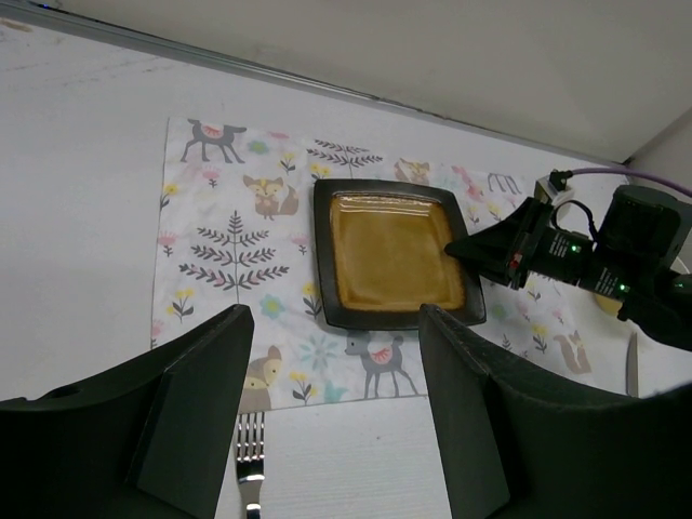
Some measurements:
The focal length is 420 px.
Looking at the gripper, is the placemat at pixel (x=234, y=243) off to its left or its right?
left
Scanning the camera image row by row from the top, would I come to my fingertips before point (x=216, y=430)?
yes
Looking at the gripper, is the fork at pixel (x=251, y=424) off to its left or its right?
left
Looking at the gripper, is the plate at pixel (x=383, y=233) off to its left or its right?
right
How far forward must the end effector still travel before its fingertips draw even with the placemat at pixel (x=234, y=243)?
22.4 centimetres
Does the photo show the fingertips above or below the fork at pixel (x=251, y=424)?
above
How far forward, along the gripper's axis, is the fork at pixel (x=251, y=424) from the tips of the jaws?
4.7 centimetres
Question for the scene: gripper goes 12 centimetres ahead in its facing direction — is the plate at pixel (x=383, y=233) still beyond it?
yes
